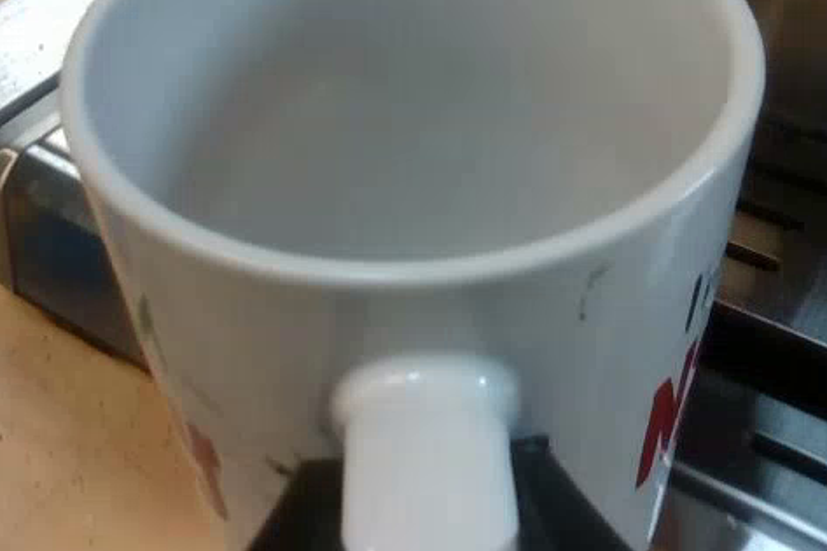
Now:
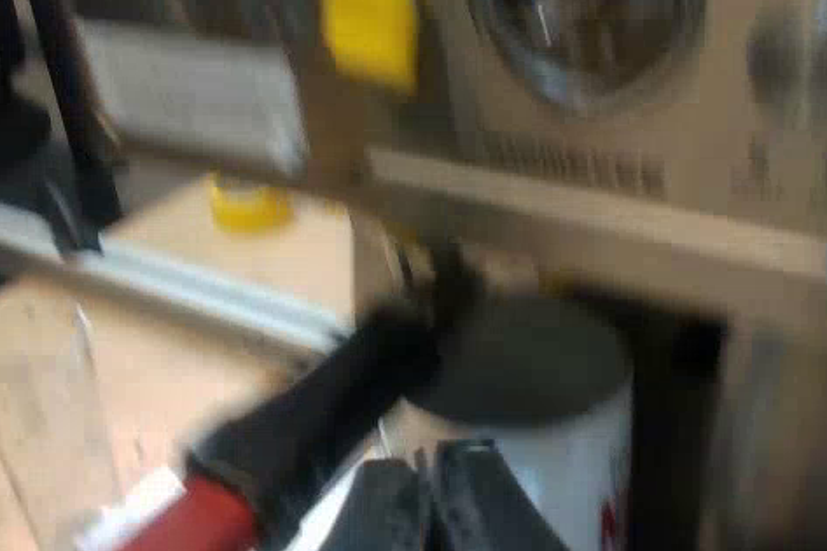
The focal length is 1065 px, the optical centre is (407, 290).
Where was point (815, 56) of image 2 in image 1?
out of view
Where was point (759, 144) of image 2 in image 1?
out of view
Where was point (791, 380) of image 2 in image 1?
out of view
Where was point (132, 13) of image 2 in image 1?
out of view
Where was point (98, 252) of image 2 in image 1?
out of view
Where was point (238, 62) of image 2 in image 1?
out of view
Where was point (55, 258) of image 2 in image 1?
out of view
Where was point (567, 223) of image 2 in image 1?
out of view
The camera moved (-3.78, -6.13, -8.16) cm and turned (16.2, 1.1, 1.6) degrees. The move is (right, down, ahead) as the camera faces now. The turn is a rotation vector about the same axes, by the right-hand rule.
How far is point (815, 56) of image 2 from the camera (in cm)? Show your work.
Match in image 1: out of view, so can't triangulate
Estimated depth ~ 17.8 cm
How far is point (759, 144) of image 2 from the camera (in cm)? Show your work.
Match in image 1: out of view, so can't triangulate
Estimated depth ~ 19.0 cm
